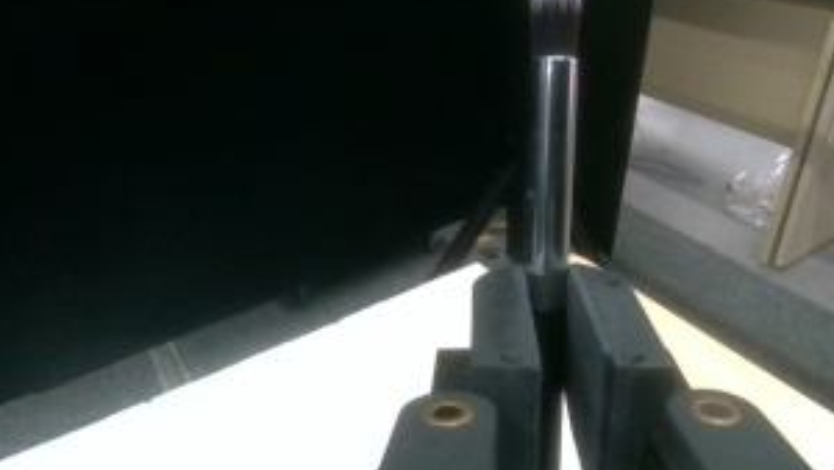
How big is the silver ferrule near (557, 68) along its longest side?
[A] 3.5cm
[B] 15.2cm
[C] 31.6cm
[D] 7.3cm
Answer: [A]
